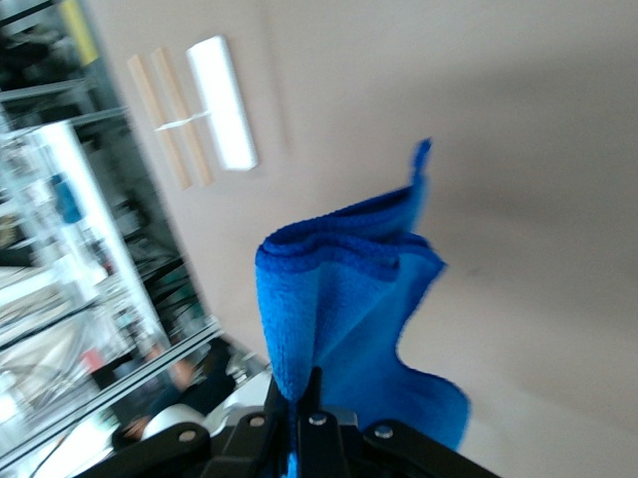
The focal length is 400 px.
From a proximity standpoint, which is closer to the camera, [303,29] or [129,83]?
[303,29]

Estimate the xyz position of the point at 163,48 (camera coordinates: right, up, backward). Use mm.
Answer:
(-347, 423, -887)

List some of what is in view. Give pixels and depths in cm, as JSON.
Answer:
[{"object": "rack", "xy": [182, 98], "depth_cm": 91.3}, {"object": "towel", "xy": [347, 303], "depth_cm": 14.8}]

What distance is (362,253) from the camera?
14.7 cm

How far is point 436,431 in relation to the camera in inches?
6.97

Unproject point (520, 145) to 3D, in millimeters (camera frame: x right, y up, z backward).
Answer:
(212, 99, -415)

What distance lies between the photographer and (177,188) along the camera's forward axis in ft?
3.853

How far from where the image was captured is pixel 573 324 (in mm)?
453

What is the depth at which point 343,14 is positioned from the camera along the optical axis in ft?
1.676

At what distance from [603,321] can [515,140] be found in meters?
0.221

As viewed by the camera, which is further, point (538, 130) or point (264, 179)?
point (264, 179)

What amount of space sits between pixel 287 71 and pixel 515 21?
353mm

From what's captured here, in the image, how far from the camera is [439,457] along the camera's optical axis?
97 millimetres

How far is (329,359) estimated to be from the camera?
0.159 meters

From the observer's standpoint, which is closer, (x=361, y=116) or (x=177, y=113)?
(x=361, y=116)

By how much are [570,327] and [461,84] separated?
30.7 cm

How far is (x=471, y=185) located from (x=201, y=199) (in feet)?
2.564

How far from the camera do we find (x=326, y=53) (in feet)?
1.830
